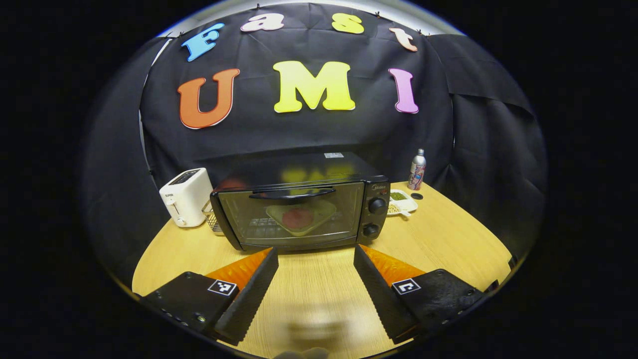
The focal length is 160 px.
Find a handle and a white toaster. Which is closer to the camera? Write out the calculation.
Handle: pixel (271, 195), depth ≈ 23.1 cm
White toaster: pixel (185, 193), depth ≈ 32.2 cm
Depths: 23.1 < 32.2
Closer to the camera: handle
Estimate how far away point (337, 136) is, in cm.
59.2
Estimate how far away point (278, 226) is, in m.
0.27
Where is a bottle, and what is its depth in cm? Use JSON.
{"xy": [417, 170], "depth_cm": 49.3}
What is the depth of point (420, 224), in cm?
36.1
